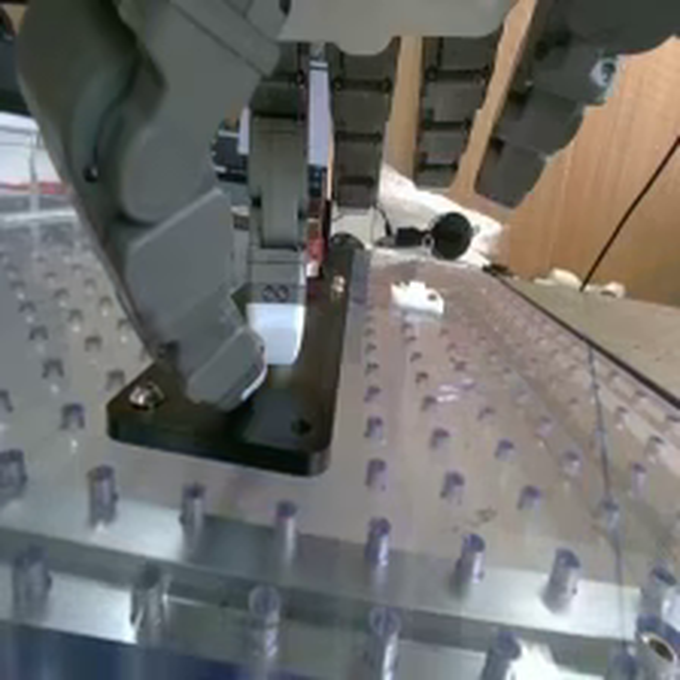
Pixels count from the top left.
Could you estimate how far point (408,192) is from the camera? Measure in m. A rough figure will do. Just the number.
1.20
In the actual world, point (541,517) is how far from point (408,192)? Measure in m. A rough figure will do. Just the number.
1.14
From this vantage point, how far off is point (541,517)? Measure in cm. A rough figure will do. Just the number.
12
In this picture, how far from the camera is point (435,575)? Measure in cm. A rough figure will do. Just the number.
10
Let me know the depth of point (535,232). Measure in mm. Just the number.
2725
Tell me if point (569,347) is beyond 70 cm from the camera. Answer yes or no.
No.
